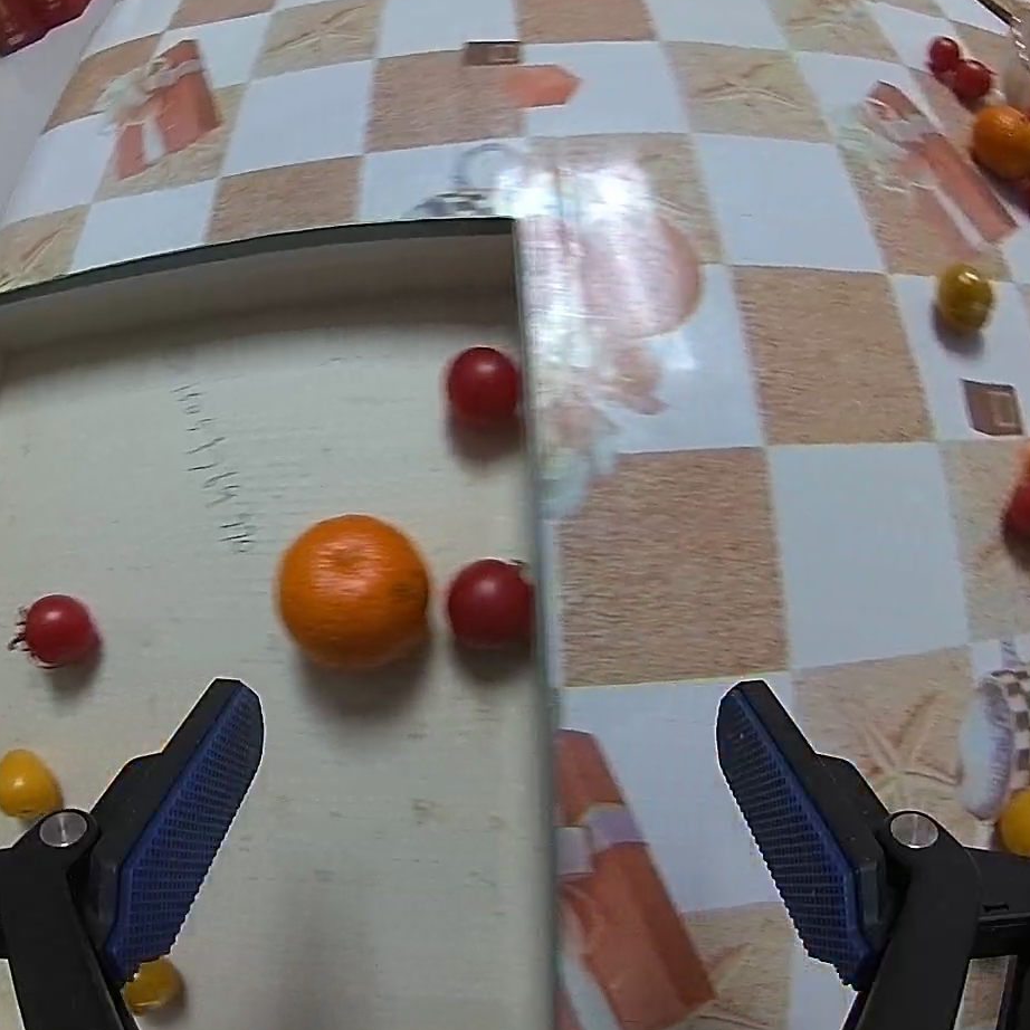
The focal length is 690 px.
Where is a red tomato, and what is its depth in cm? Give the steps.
Pixel: (490, 594)
Endpoints: (489, 559), (489, 647)
Apparent size = 647 - 559 = 88 px
Real size ≈ 2.2 cm
Depth = focal length × real size / apparent size = 690 × 2.2 / 88 = 17.3 cm
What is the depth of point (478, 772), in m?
0.17
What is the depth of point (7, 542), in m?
0.20
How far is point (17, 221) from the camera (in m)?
0.25
